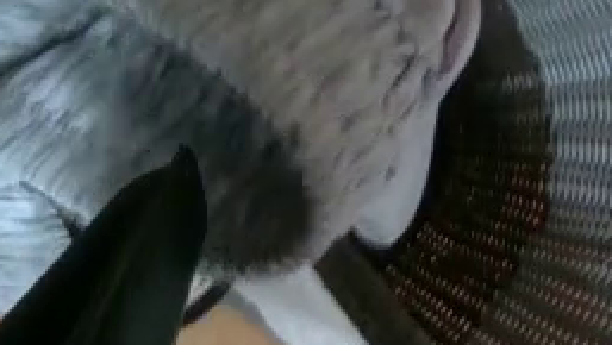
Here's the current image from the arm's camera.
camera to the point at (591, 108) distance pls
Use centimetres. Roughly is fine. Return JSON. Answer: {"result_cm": 57}
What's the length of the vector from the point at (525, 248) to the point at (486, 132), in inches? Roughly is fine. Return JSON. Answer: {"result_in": 4}
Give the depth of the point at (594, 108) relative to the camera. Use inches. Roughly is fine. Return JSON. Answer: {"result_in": 23}
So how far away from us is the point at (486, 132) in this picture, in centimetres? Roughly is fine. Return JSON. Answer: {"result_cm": 65}
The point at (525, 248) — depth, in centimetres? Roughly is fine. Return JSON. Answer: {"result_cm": 63}
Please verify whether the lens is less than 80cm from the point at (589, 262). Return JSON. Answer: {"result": true}
